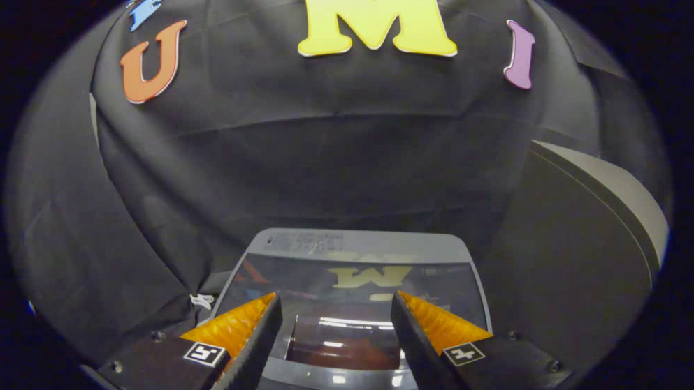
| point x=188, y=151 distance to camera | 12.1 in |
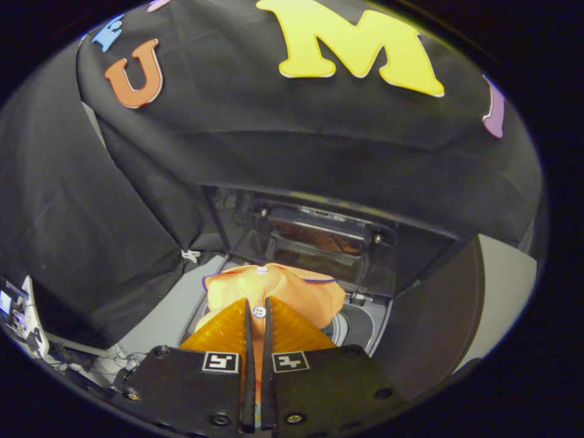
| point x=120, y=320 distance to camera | 30.7 in |
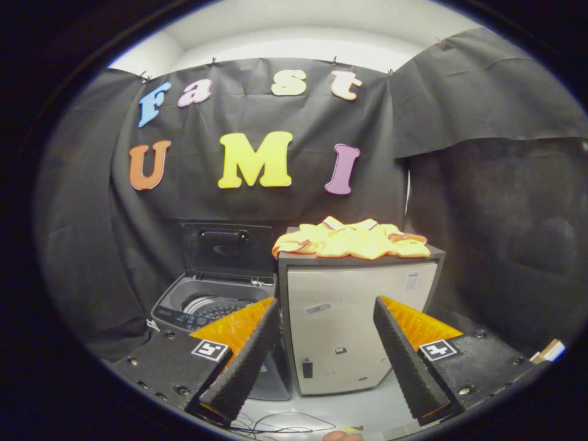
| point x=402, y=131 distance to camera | 34.0 in |
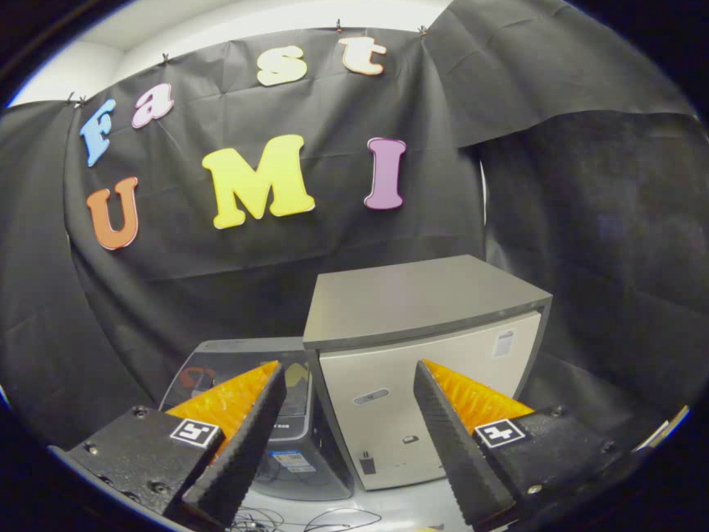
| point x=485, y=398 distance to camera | 3.9 in |
